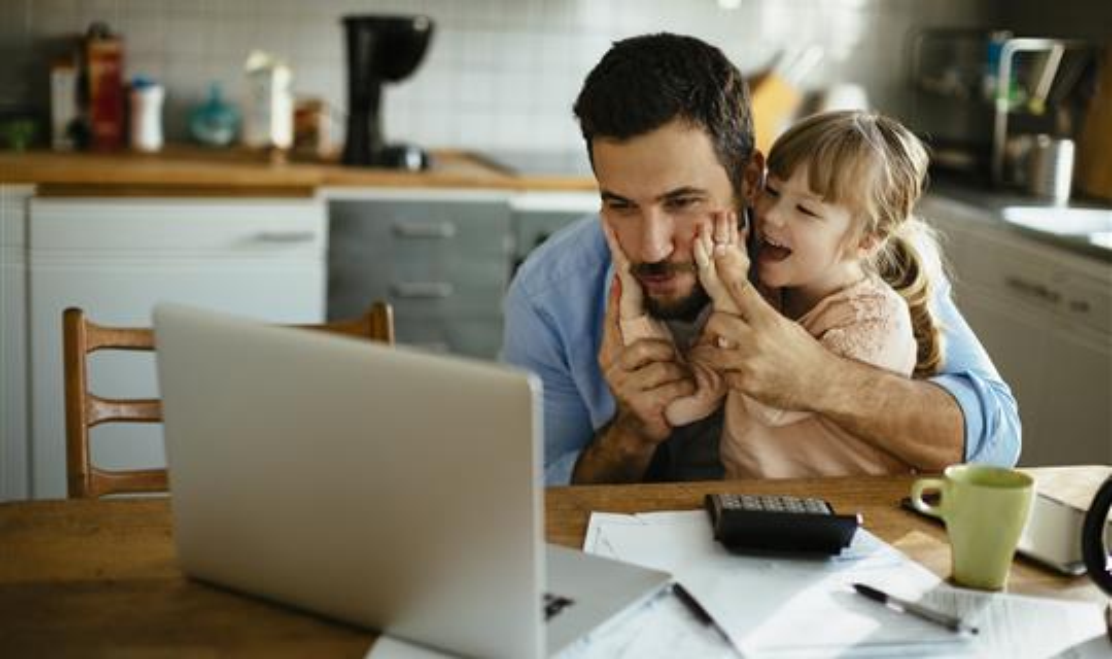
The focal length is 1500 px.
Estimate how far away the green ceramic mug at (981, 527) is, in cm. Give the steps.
Edges: (975, 463), (975, 590)
Actual size across the line of sight ~ 12.7 cm
Apparent size = 590 - 463 = 127 px
Depth = focal length * actual size / apparent size = 1500 * 12.7 / 127 = 150.0 cm
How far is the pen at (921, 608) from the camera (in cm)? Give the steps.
Edges: (853, 586), (977, 632)
Actual size across the line of sight ~ 12.8 cm
Apparent size = sqrt((977 - 853)**2 + (632 - 586)**2) = 132 px
Depth = focal length * actual size / apparent size = 1500 * 12.8 / 132 = 145.5 cm
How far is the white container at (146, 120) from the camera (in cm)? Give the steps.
Edges: (146, 78), (144, 153)
Actual size across the line of sight ~ 19.1 cm
Apparent size = sqrt((146 - 144)**2 + (153 - 78)**2) = 75 px
Depth = focal length * actual size / apparent size = 1500 * 19.1 / 75 = 382.0 cm
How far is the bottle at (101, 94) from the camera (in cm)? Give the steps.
Edges: (102, 23), (105, 150)
Actual size across the line of sight ~ 32.7 cm
Apparent size = sqrt((105 - 102)**2 + (150 - 23)**2) = 127 px
Depth = focal length * actual size / apparent size = 1500 * 32.7 / 127 = 386.2 cm
